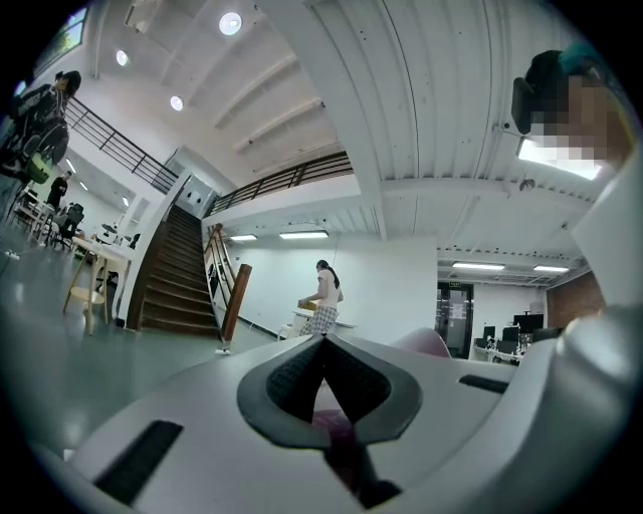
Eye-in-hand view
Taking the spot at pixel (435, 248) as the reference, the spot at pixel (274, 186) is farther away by 1.0 meters.
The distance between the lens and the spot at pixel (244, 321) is 3.6 meters.
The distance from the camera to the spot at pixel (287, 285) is 3.4 meters.
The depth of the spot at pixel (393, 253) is 2.7 meters.
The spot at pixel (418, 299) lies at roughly 2.2 meters from the camera.
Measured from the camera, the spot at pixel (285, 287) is 3.4 meters away.
